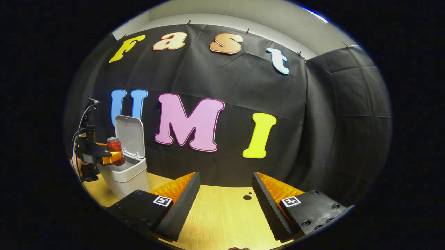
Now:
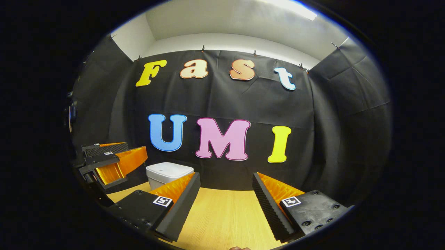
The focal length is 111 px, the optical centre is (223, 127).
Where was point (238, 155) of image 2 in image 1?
[205, 145]
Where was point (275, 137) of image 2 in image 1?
[255, 126]
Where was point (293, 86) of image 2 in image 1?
[286, 71]
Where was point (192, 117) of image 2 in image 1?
[153, 93]
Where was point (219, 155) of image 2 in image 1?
[181, 142]
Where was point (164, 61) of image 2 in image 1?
[142, 36]
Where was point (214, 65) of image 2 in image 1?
[194, 37]
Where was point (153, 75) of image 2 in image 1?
[126, 50]
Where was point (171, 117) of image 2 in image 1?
[132, 93]
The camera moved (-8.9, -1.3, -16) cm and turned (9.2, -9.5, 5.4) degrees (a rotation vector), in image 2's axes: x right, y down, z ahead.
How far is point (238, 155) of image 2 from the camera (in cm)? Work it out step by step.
Match in image 1: (205, 145)
Lens distortion: too large to triangulate
Depth by eye ≈ 71.1 cm
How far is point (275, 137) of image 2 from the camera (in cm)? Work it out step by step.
Match in image 1: (255, 126)
Lens distortion: too large to triangulate
Depth by eye ≈ 70.4 cm
